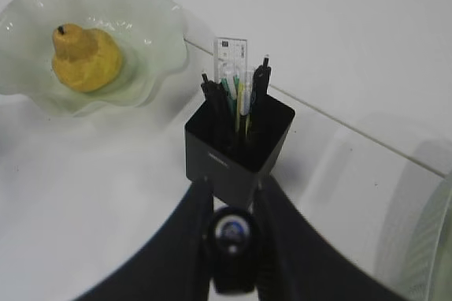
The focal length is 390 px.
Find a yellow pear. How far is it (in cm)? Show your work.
Position in the image: (88, 57)
Opposite edges: (86, 91), (88, 29)
Span in the image = √((88 − 86)² + (91 − 29)²) = 62 px
True span ≈ 7.0 cm
Depth = focal length × true span / span in the image = 390 × 7.0 / 62 = 44.0 cm
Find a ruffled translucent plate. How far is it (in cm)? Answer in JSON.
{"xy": [115, 2], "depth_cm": 51.2}
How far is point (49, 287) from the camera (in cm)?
34.6
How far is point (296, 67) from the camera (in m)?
0.510
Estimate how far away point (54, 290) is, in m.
0.345
